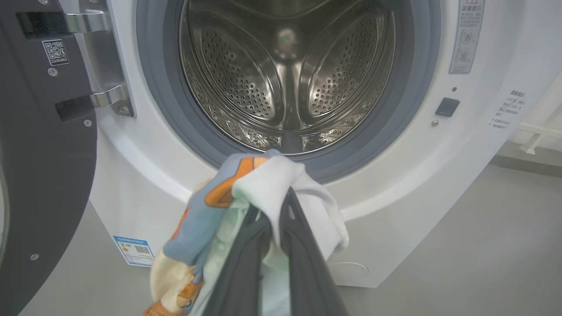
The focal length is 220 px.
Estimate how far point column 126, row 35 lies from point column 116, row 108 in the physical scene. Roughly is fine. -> About 9 cm.
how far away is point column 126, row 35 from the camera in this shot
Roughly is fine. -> About 22 cm.
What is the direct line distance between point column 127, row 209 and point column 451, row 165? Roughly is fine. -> About 50 cm.
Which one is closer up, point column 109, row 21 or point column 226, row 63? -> Point column 109, row 21.
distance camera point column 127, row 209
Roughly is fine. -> About 35 cm.
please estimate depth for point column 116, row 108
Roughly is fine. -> About 27 cm.
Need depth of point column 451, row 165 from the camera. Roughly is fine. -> About 29 cm.
